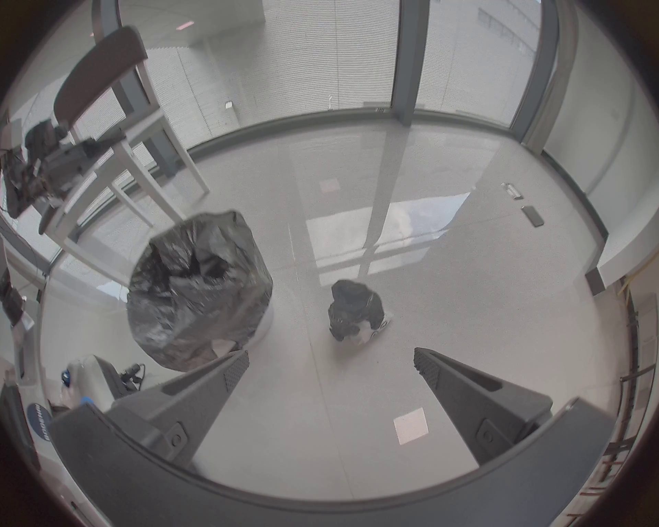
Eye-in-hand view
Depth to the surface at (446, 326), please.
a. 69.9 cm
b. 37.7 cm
b. 37.7 cm
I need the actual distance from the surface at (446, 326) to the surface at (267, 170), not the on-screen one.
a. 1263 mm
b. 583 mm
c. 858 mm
c. 858 mm
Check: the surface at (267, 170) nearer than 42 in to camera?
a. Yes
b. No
a. Yes
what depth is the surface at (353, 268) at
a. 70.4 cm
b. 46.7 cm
b. 46.7 cm
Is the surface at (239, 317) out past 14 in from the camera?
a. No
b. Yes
a. No
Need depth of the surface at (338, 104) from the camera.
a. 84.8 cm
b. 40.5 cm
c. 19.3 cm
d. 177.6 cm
a. 84.8 cm
